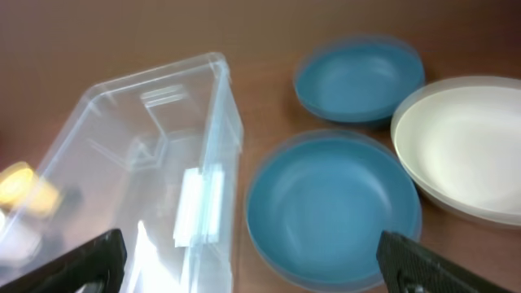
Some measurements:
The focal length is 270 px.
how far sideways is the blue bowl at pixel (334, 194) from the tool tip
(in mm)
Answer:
103 millimeters to the right
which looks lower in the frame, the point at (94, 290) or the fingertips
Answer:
the point at (94, 290)
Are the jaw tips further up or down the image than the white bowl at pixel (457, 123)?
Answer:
down
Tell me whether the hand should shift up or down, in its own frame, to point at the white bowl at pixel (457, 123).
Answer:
down
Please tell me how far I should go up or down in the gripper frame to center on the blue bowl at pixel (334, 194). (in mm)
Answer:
141 millimeters down
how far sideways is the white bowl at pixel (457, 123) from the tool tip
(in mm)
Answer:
283 millimeters to the right
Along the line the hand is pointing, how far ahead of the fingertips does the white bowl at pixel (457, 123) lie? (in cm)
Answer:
28.4 centimeters
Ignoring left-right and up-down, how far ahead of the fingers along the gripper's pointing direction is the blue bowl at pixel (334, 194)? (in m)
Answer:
0.232 meters
